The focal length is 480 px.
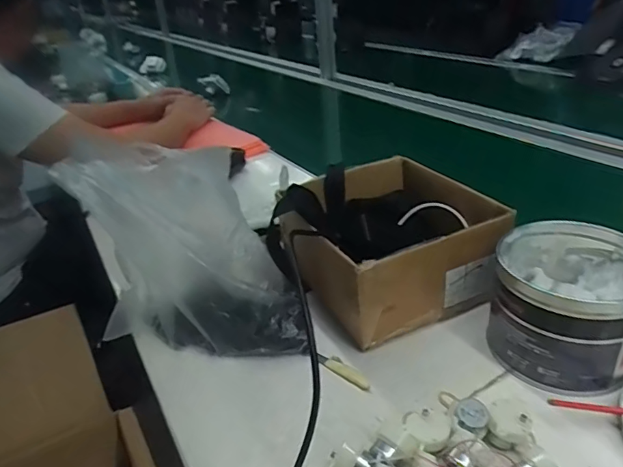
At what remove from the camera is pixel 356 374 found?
1.486 feet

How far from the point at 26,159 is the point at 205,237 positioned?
57.4cm

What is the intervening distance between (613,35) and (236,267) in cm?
126.0

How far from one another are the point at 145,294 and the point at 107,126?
74.7 cm

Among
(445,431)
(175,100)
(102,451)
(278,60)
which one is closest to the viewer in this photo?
(445,431)

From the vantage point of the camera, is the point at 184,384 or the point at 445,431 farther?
the point at 184,384

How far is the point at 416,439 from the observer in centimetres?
36.8

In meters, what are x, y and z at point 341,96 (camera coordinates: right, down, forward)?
(0.097, -0.437, 1.527)

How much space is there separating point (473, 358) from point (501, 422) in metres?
0.095

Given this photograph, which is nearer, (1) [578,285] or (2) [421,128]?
(1) [578,285]

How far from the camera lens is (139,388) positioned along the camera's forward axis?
551 mm

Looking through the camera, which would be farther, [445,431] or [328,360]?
[328,360]

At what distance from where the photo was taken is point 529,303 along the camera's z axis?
40.6 centimetres

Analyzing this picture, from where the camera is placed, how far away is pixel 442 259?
1.528 feet

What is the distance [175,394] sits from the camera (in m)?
0.484

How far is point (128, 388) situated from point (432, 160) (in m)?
0.956

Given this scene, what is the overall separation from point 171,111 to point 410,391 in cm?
99.8

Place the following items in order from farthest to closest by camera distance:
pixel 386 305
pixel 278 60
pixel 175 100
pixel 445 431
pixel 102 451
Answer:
pixel 278 60
pixel 175 100
pixel 102 451
pixel 386 305
pixel 445 431

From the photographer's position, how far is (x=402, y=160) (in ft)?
2.077

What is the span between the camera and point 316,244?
51.7 cm

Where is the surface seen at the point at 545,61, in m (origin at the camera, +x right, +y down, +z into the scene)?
(0.702, -0.518, 1.436)

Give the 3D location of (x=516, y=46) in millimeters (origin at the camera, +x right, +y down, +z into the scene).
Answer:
(651, -594, 1522)

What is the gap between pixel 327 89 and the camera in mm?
1568
